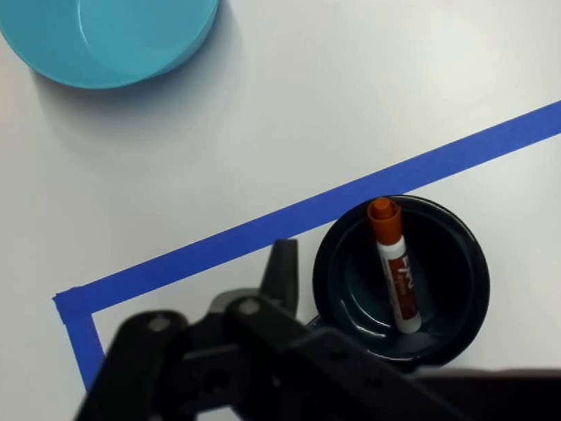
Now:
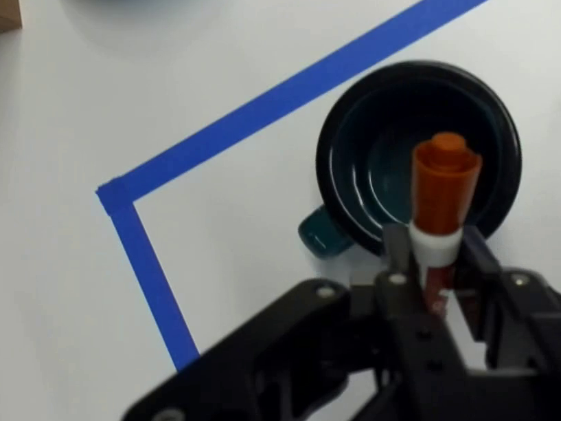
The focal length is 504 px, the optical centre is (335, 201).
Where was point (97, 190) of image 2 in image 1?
[55, 297]
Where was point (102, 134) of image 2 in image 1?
[68, 241]
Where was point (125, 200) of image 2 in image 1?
[83, 310]
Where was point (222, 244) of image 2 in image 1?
hidden
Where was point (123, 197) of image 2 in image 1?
[82, 308]
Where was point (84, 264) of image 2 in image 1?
[30, 370]
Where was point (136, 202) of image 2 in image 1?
[94, 314]
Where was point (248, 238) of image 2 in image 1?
hidden
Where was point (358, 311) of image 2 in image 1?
on the gripper
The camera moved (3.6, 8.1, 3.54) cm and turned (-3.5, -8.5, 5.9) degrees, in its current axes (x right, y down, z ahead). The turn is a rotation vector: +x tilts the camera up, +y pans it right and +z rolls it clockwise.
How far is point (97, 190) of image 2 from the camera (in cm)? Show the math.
Same point in image 1: (55, 297)
Lens distortion: small
With the camera's turn undone = (55, 297) rotated by (3.5, 8.5, -5.9) degrees = (157, 283)
Disparity in y = 283 - 190 = 93 px
Pixels from centre = 283 - 201 = 82 px
Depth = (focal length * move down - pixels from centre * move ahead) / disparity = (504 * 8.1 - 82 * 3.54) / 93 = (4082.4 - 290.28) / 93 = 3792.12 / 93 = 40.8 cm
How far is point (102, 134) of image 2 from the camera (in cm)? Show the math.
Same point in image 1: (68, 241)
Lens distortion: small
With the camera's turn undone = (68, 241) rotated by (3.5, 8.5, -5.9) degrees = (162, 230)
Disparity in y = 230 - 134 = 96 px
Pixels from centre = 230 - 201 = 29 px
Depth = (focal length * move down - pixels from centre * move ahead) / disparity = (504 * 8.1 - 29 * 3.54) / 96 = (4082.4 - 102.66) / 96 = 3979.74 / 96 = 41.5 cm
